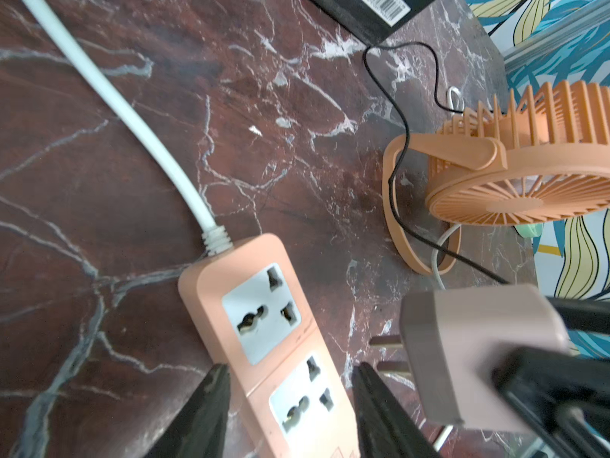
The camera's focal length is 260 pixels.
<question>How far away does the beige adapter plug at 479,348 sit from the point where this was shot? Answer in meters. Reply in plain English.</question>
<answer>The range from the camera to the beige adapter plug at 479,348 is 0.086 metres.</answer>
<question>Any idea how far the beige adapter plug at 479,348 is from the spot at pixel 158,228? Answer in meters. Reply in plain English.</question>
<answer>A straight line from the beige adapter plug at 479,348 to the spot at pixel 158,228 would be 0.140 metres long.</answer>
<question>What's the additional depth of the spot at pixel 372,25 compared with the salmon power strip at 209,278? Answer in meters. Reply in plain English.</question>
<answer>The spot at pixel 372,25 is more remote from the camera than the salmon power strip at 209,278 by 0.133 metres.</answer>
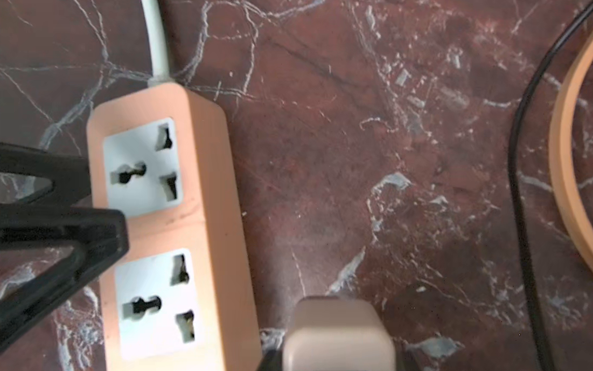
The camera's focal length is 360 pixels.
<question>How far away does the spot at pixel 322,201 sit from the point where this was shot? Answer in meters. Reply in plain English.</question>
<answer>The range from the camera to the spot at pixel 322,201 is 0.162 metres.</answer>
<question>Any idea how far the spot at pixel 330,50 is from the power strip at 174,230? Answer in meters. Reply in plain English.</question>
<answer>A straight line from the spot at pixel 330,50 to the power strip at 174,230 would be 0.100 metres long.</answer>
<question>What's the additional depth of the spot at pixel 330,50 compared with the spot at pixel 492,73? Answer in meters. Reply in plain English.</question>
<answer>The spot at pixel 330,50 is more remote from the camera than the spot at pixel 492,73 by 0.023 metres.</answer>
